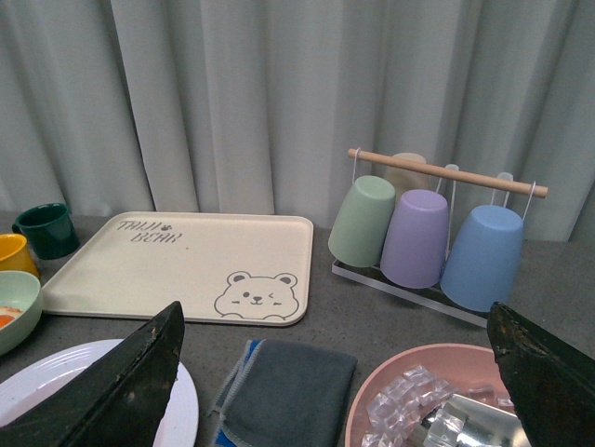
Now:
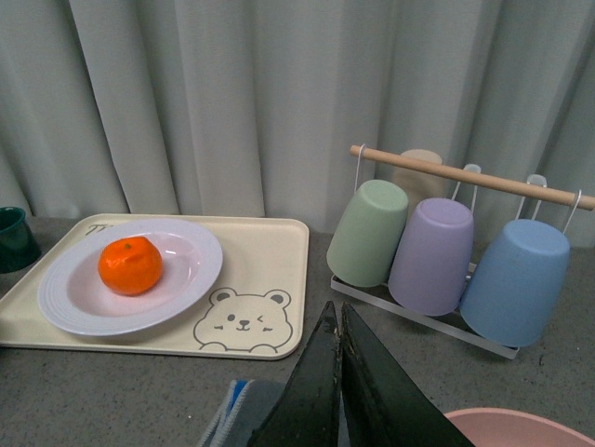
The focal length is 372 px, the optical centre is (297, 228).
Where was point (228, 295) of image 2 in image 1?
[243, 277]
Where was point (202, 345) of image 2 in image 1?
[222, 315]
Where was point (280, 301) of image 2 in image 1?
[288, 282]
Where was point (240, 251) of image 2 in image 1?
[253, 243]
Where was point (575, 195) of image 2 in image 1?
[530, 185]
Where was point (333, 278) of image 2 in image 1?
[334, 264]
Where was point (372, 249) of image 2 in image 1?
[365, 232]
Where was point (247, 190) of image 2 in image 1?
[259, 190]
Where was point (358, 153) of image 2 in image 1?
[354, 155]
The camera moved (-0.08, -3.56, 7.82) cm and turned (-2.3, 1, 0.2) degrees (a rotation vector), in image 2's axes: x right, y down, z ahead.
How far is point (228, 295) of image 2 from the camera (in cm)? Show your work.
Match in image 1: (243, 277)
Lens distortion: small
With the camera's turn undone = (243, 277) rotated by (2.3, -1, -0.2) degrees = (237, 262)
Parallax in y = 262 − 295 = -33 px
Pixels from centre = 262 − 228 = 34 px
Depth = (focal length × move down − pixels from centre × move ahead) ÷ parallax = (372 × (-3.56) − 34 × 7.82) ÷ (-33) = (-1324.32 − 265.88) ÷ (-33) = -1590.2 ÷ (-33) = 48.2 cm
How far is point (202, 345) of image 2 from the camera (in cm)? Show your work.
Match in image 1: (222, 315)
Lens distortion: small
With the camera's turn undone = (222, 315) rotated by (2.3, -1, -0.2) degrees = (216, 300)
Parallax in y = 300 − 345 = -45 px
Pixels from centre = 300 − 228 = 72 px
Depth = (focal length × move down − pixels from centre × move ahead) ÷ parallax = (372 × (-3.56) − 72 × 7.82) ÷ (-45) = (-1324.32 − 563.04) ÷ (-45) = -1887.36 ÷ (-45) = 41.9 cm
